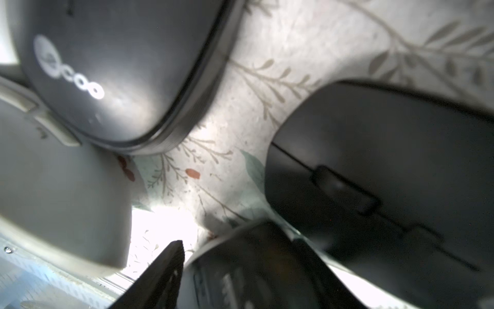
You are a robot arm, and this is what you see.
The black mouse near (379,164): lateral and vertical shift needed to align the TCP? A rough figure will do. Go 36 millimeters to the right and 65 millimeters up.
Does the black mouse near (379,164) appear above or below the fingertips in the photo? The black mouse near (379,164) appears above the fingertips in the photo.
